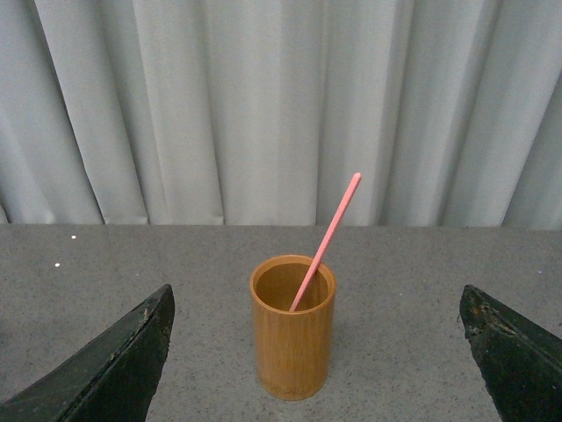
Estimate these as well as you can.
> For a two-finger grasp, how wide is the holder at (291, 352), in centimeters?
7.2 cm.
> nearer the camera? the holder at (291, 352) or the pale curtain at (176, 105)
The holder.
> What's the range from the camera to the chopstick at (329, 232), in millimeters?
334 mm.
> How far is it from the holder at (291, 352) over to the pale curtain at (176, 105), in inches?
15.3 in.
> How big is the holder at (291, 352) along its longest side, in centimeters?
14.6 cm.
